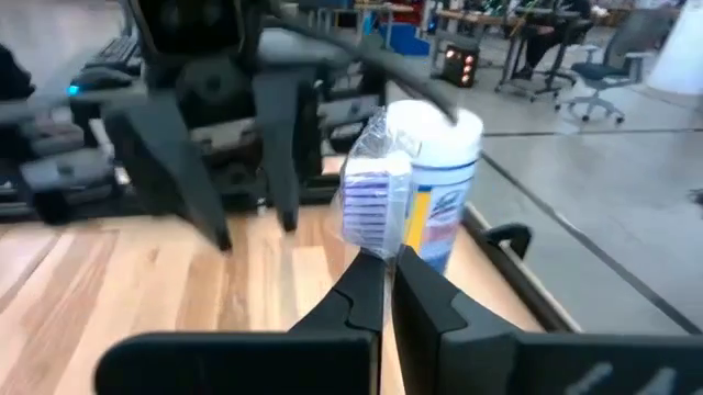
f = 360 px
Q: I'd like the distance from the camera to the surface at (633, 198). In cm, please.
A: Looks like 243.5 cm.
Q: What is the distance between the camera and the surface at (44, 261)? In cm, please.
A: The surface at (44, 261) sits about 43.7 cm away.
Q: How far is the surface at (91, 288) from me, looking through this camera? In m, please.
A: Estimated at 0.407 m.
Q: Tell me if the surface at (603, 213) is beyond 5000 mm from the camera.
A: no
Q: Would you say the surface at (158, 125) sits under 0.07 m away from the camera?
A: no
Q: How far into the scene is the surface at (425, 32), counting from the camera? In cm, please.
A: Maybe 583.9 cm.
